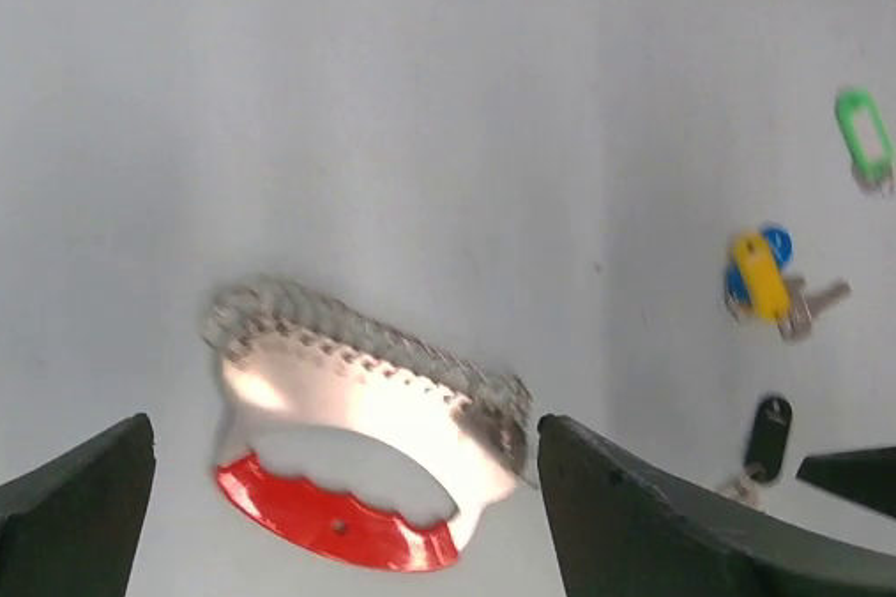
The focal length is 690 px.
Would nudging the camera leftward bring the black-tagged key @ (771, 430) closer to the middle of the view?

no

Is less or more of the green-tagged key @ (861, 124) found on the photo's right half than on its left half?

more

